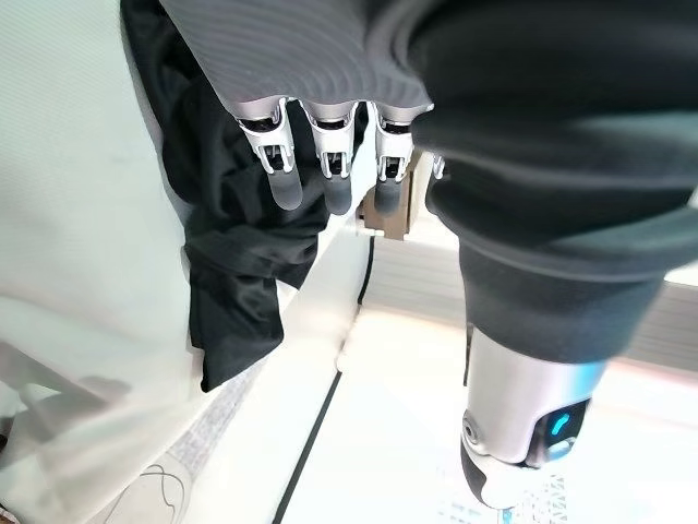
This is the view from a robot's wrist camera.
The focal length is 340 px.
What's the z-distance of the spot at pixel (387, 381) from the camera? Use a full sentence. From the lens, the spot at pixel (387, 381) is about 232.9 cm away.
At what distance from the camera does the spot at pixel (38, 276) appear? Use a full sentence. The distance from the camera to the spot at pixel (38, 276) is 26.2 cm.
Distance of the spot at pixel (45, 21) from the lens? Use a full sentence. The distance from the camera to the spot at pixel (45, 21) is 19.5 cm.
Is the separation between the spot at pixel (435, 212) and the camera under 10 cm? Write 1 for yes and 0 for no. 1
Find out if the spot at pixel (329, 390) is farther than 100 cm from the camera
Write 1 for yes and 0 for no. 1
